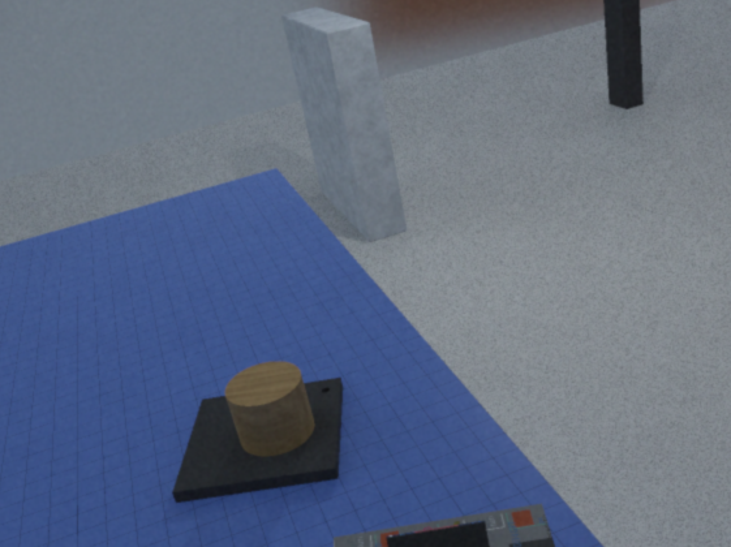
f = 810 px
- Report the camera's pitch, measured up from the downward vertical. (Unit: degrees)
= 65
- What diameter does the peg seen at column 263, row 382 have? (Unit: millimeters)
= 54
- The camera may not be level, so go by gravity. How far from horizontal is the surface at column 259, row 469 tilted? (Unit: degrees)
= 0
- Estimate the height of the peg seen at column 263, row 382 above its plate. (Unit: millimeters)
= 43
